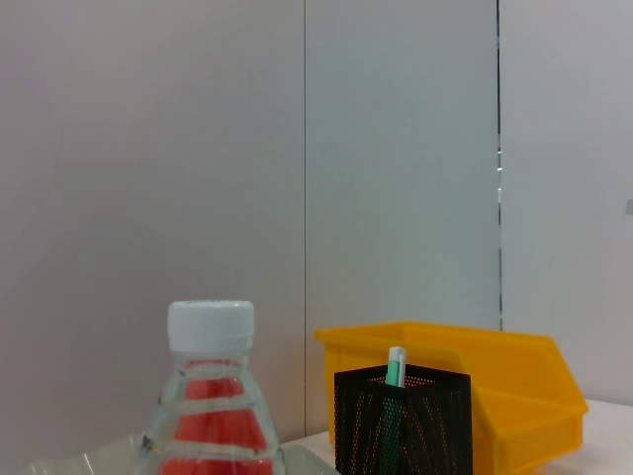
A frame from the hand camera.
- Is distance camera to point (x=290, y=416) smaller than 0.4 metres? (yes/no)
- no
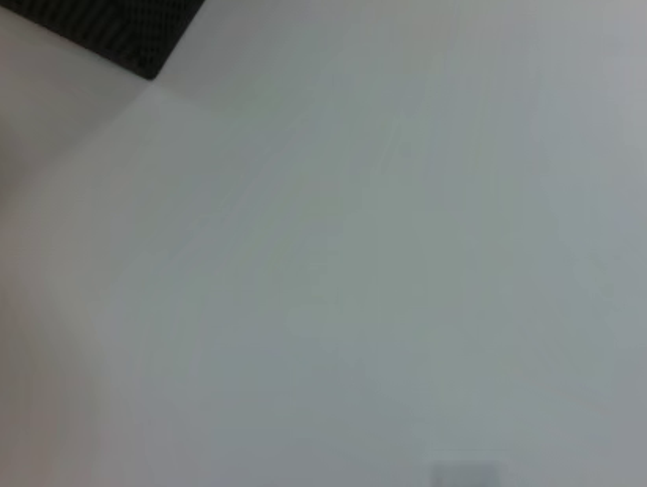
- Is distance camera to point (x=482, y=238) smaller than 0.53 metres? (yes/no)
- yes
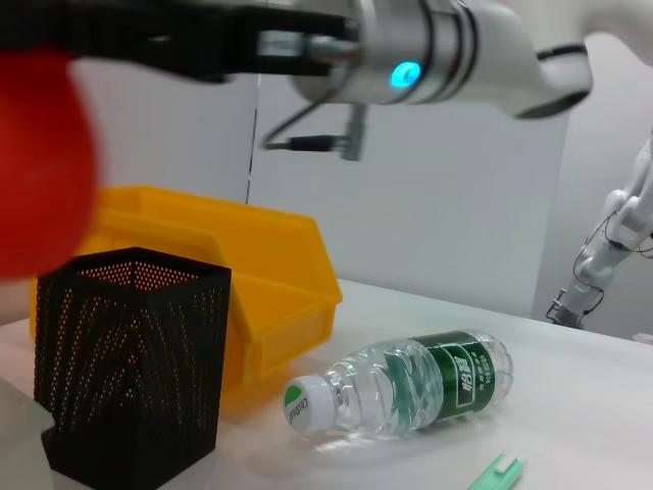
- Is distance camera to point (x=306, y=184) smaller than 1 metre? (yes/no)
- yes
